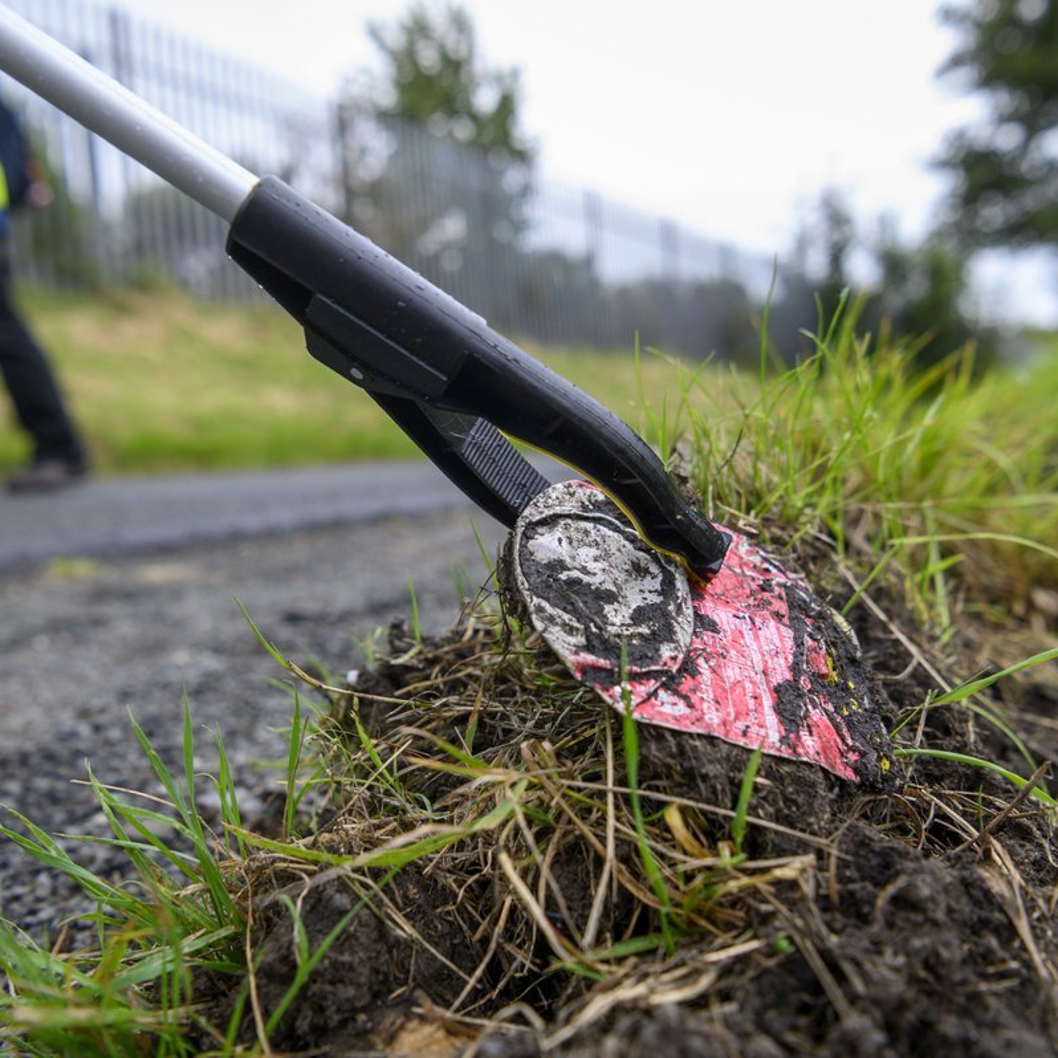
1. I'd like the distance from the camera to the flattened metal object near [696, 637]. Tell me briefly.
Roughly 308 mm from the viewpoint.
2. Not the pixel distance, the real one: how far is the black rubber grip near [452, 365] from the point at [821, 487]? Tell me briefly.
They're about 145 mm apart.
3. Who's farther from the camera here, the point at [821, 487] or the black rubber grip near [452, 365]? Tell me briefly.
The point at [821, 487], it's more distant.
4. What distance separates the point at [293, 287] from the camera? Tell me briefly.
306 mm or so.
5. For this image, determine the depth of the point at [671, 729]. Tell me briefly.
290 mm from the camera.
